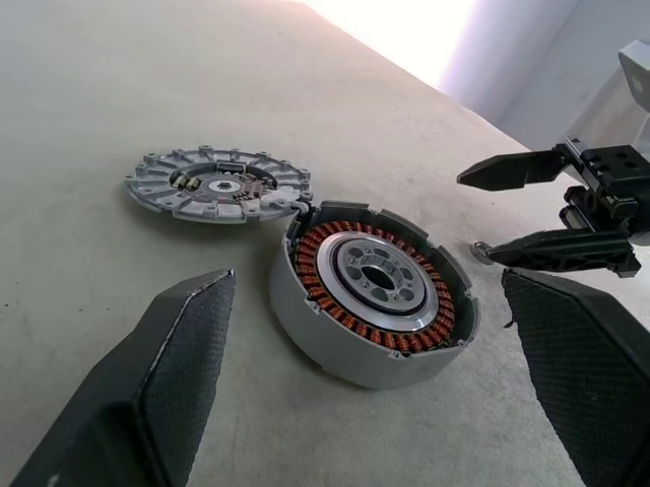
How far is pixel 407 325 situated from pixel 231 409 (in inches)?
2.82

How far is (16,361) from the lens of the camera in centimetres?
11.5

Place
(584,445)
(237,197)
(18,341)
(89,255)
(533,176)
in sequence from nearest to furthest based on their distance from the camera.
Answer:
(584,445) → (18,341) → (89,255) → (237,197) → (533,176)

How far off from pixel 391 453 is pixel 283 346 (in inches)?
2.11

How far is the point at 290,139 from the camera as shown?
0.961 ft

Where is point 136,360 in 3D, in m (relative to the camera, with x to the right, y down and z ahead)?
(-0.029, 0.018, 0.062)

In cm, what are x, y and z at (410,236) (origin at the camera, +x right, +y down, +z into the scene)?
(4.4, -0.4, 20.4)

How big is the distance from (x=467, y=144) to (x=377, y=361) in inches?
14.49

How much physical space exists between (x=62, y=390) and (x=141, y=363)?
0.075 metres

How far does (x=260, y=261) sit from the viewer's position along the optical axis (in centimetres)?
18.7

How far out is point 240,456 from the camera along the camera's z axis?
0.119 metres

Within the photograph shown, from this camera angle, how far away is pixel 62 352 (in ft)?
0.400

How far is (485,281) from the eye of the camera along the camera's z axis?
0.241 meters

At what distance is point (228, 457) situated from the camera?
4.62 inches

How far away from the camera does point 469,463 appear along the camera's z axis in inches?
5.76

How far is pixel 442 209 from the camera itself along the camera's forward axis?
0.294 meters

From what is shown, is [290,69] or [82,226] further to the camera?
[290,69]

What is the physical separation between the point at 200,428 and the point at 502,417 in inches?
5.46

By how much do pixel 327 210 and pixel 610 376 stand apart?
0.468 feet

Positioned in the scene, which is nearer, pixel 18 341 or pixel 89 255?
pixel 18 341

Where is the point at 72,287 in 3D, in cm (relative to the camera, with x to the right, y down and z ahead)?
(-8.8, 1.5, 13.9)

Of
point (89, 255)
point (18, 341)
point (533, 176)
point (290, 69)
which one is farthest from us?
point (290, 69)
